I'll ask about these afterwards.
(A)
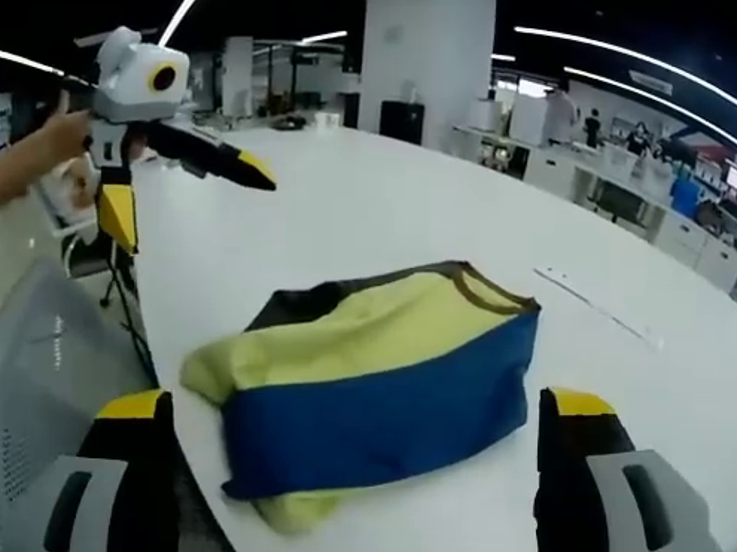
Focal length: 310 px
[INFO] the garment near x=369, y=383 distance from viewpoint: 0.288m.
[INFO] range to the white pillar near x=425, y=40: 2.329m.
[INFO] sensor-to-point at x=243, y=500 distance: 0.187m.
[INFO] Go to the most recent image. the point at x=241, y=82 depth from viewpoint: 5.388m.
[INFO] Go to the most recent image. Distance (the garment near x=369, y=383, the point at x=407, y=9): 3.384m.
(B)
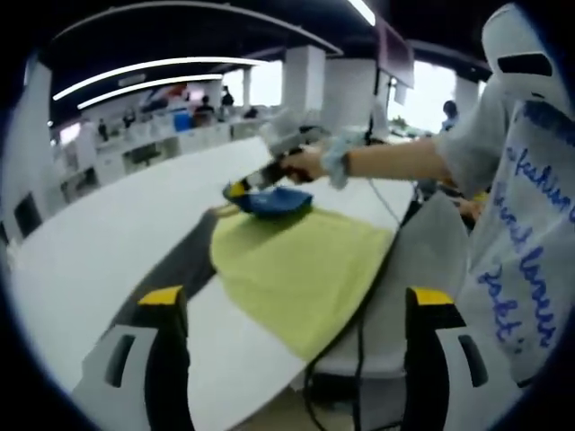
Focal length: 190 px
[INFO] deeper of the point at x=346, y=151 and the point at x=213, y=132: The point at x=213, y=132.
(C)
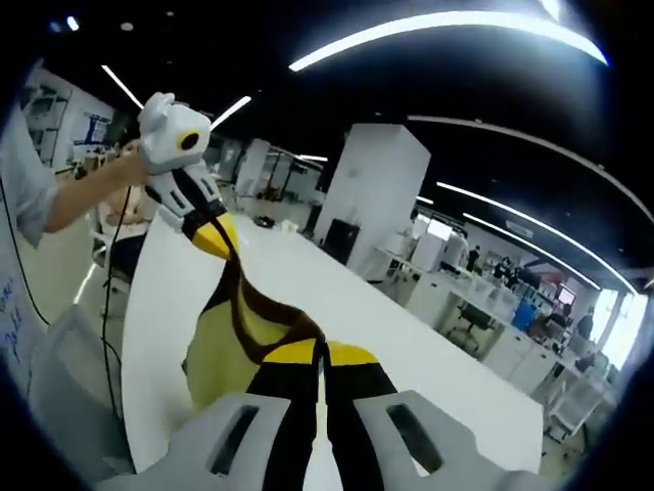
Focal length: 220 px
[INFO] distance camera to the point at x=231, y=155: 6.009m.
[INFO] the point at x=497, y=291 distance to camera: 1.707m.
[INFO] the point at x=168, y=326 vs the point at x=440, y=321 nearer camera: The point at x=168, y=326.
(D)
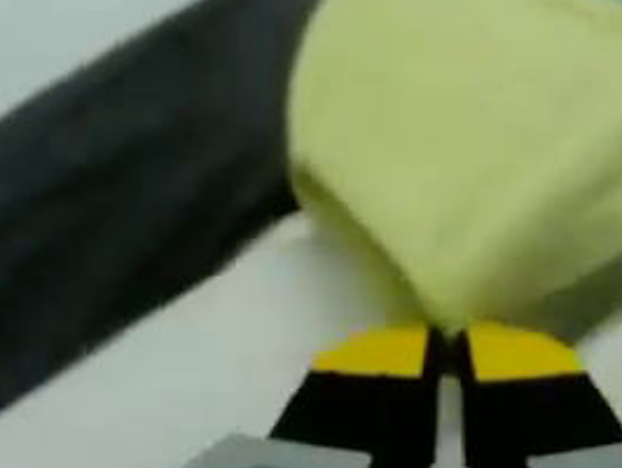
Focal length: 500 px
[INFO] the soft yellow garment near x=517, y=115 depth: 0.224m.
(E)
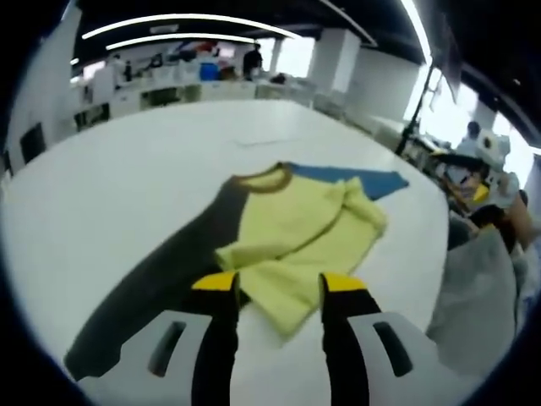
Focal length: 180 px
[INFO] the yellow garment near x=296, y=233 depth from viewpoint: 0.264m.
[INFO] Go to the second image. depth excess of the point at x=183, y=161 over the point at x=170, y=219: 0.448m.
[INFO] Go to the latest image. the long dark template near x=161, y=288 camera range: 0.155m.
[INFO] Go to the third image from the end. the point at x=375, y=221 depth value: 3.015m.
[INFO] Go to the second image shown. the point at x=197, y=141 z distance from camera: 2.172m.
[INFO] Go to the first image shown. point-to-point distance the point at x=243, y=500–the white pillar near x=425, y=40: 3.263m.
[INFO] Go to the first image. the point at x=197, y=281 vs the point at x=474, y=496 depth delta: 0.201m.
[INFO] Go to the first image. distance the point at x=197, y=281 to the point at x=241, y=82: 6.890m.
